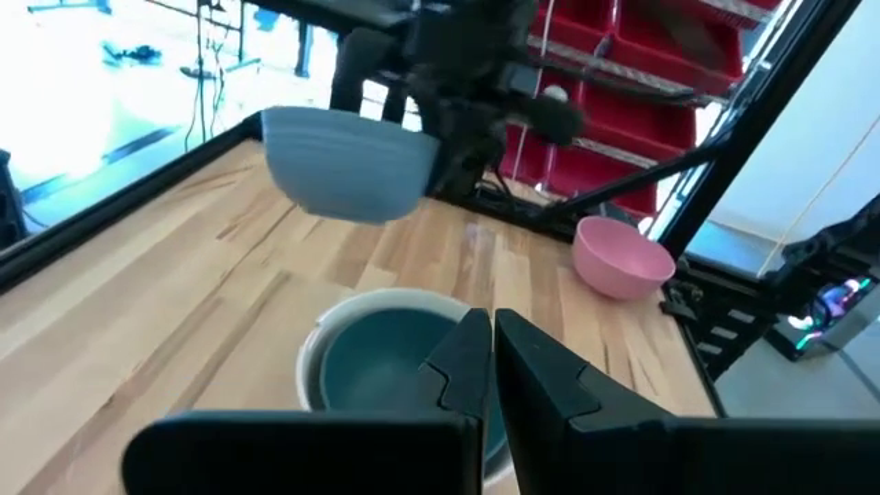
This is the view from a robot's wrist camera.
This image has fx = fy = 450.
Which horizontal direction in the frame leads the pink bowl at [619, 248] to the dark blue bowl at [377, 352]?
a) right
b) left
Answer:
b
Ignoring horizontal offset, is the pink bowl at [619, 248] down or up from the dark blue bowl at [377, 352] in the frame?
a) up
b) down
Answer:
a
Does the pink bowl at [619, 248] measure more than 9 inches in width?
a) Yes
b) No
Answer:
b
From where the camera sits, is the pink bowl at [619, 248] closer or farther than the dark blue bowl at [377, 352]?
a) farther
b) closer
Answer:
a
